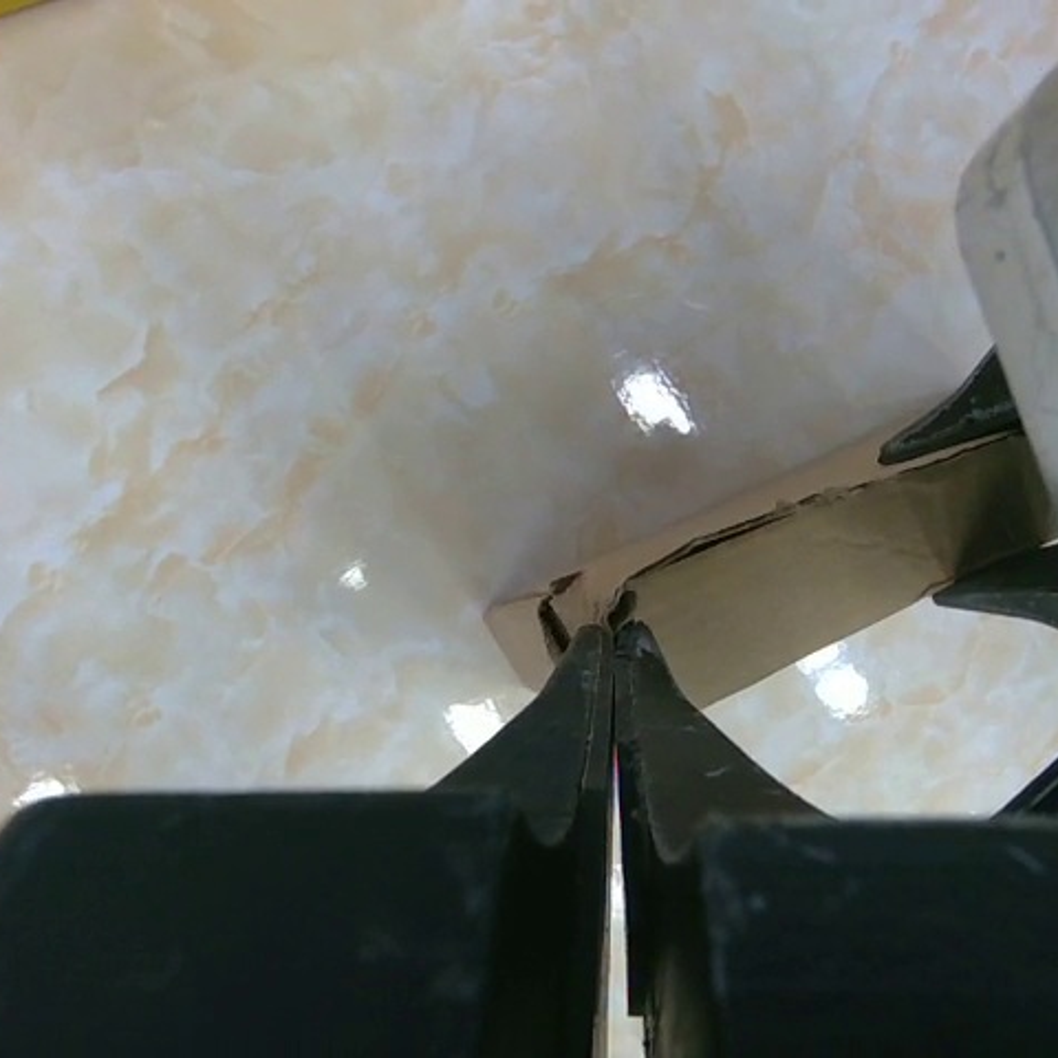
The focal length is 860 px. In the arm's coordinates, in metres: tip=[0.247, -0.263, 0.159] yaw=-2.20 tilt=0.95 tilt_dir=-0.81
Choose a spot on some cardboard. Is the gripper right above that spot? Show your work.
Cardboard: at (765, 578)
Where the gripper would land: (522, 612)
Error right in the image ≈ 0.033 m
Error up in the image ≈ 0.011 m
Image right, in the arm's axes = (cos(yaw), sin(yaw)) = (cos(-2.20), sin(-2.20)) = (-0.589, -0.808)
Image up, in the arm's axes = (-sin(yaw), cos(yaw)) = (0.808, -0.589)
Move = error right × image right + error up × image up = 0.033 × (-0.589, -0.808) + 0.011 × (0.808, -0.589) = (-0.011, -0.033) m
Goal = tip + move = (0.247, -0.263) + (-0.011, -0.033) = (0.236, -0.296) m
Distance to move = √((-0.011)² + (-0.033)²) = 0.035 m
Lined up (within 0.02 m)? 0.035 ≥ 0.02, so no
